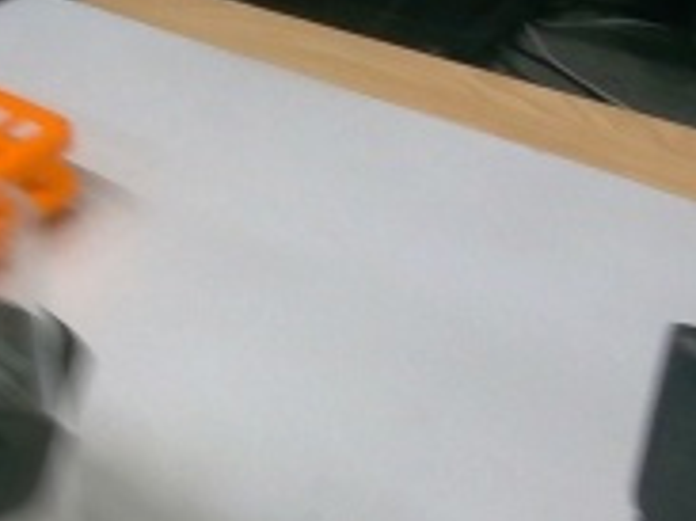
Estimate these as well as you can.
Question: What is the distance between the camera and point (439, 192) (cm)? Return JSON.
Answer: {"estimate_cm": 40.7}

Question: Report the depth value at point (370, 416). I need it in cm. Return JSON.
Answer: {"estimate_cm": 30.0}

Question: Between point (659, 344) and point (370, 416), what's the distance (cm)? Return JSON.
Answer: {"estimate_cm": 11.5}

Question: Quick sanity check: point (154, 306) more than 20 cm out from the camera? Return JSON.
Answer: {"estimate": true}

